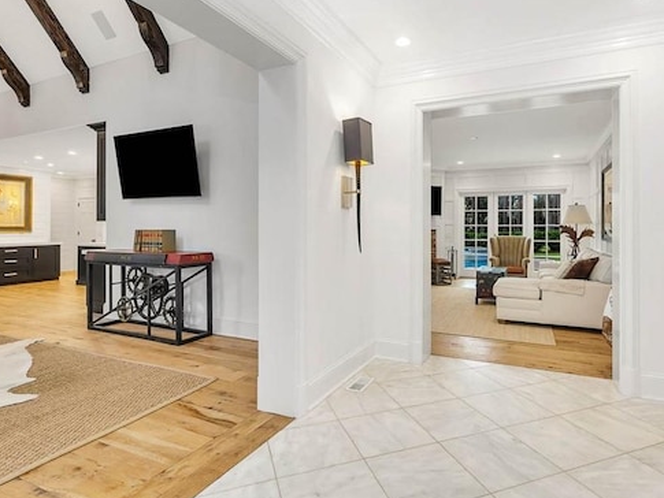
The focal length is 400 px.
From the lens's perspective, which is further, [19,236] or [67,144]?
[19,236]

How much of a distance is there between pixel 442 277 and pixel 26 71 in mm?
7741

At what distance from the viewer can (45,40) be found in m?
5.57

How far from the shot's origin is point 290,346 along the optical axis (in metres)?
2.47

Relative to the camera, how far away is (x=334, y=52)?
9.33ft

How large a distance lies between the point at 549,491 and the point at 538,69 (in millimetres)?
2778

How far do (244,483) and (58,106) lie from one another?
605 centimetres

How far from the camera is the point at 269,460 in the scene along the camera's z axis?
77.9 inches

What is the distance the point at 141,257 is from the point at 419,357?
299 centimetres

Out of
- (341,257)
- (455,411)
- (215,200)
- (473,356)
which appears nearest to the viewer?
(455,411)

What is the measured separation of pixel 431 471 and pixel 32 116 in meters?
7.09

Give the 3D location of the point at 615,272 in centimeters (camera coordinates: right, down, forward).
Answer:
(210, 18, 278)

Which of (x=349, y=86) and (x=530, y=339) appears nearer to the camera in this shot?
(x=349, y=86)

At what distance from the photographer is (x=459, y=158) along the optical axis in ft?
26.8

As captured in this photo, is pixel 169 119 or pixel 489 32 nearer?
pixel 489 32

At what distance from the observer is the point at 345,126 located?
2904 millimetres

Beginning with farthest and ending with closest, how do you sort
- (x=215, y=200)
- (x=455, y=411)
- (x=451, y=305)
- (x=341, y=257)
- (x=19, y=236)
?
1. (x=19, y=236)
2. (x=451, y=305)
3. (x=215, y=200)
4. (x=341, y=257)
5. (x=455, y=411)

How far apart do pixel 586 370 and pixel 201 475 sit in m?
2.95

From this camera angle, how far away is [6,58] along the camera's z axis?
597 cm

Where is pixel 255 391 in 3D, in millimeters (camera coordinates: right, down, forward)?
(-534, 1024, 2890)

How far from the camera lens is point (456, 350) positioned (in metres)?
3.71

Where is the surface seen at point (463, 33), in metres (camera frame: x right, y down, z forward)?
(0.94, -1.52, 2.82)

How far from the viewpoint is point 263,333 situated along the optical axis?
8.40ft
